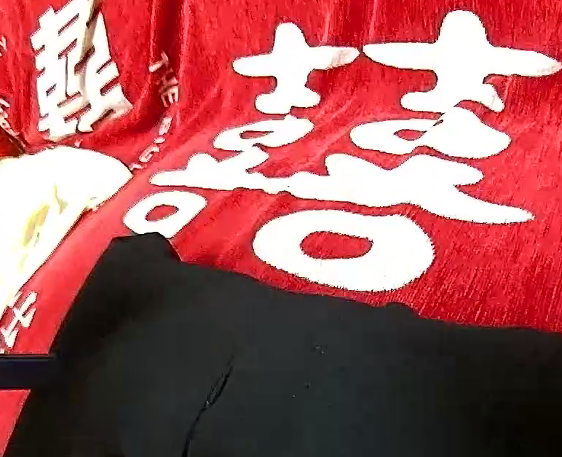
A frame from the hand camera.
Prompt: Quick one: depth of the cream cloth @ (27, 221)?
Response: ~555mm

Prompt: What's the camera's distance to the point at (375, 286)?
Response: ~220mm

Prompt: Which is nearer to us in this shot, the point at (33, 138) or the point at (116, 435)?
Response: the point at (116, 435)

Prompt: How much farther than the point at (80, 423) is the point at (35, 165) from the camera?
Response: ~563mm

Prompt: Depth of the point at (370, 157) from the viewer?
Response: ~328mm

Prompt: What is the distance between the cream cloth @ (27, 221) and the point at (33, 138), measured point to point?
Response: ~515mm

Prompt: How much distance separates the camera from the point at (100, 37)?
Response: ~676mm

